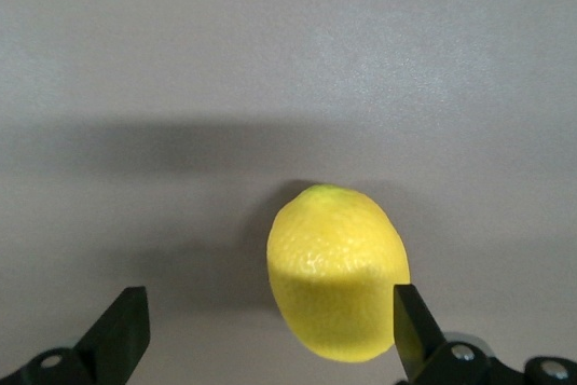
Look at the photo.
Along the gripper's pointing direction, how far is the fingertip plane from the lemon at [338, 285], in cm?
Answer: 0.6 cm
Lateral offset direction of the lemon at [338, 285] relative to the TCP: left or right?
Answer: right
